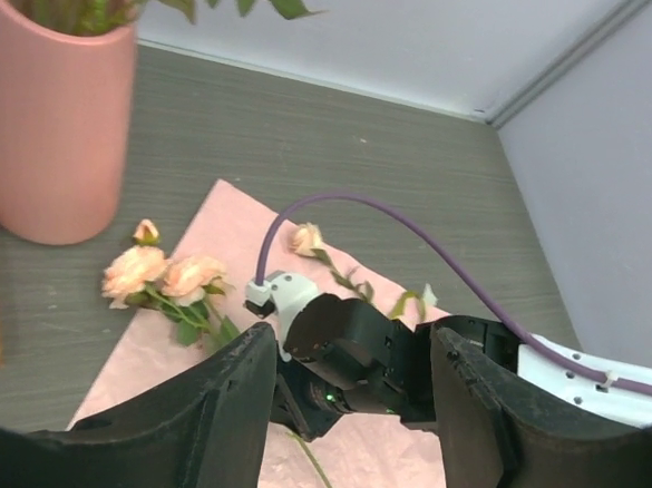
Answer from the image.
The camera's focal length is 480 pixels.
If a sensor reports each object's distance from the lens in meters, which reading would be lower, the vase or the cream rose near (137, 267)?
the vase
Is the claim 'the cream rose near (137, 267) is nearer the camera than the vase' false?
yes
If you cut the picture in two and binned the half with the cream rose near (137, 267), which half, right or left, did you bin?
left
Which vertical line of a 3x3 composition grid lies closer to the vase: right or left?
left
